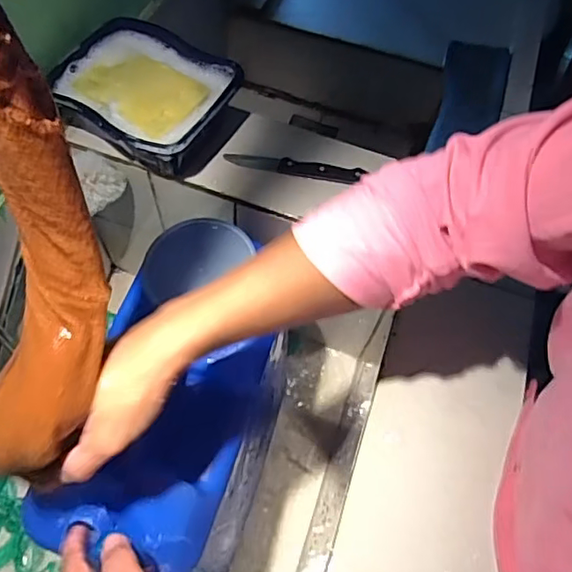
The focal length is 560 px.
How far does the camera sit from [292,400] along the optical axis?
927 mm

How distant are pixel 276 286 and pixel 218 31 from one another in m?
0.829

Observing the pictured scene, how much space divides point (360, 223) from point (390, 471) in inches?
10.96

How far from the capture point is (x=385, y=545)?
0.525 meters

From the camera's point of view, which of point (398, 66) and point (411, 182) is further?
point (398, 66)

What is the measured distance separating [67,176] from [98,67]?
0.435 metres

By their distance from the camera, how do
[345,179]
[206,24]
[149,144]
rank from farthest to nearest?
1. [206,24]
2. [345,179]
3. [149,144]

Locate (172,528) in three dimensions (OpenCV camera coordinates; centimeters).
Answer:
(-9.3, 19.2, 48.4)

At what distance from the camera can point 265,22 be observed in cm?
104.2

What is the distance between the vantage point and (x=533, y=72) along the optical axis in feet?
3.308

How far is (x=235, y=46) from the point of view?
1057mm

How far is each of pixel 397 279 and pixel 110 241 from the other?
684 millimetres

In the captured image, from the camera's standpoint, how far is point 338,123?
1.223 metres

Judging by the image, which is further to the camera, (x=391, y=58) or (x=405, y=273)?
(x=391, y=58)

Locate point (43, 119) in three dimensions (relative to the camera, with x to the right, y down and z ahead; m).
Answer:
(-0.119, -0.083, 0.262)

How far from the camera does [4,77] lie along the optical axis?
234mm

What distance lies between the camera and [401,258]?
14.31 inches

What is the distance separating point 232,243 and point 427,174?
0.259 metres

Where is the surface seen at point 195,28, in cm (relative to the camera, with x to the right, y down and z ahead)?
(-17.2, -49.5, 100.1)

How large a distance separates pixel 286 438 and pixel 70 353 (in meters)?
0.603

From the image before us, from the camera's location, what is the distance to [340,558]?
20.35 inches

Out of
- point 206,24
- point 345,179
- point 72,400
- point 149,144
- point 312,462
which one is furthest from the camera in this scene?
point 206,24

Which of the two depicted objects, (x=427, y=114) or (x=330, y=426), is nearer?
(x=330, y=426)
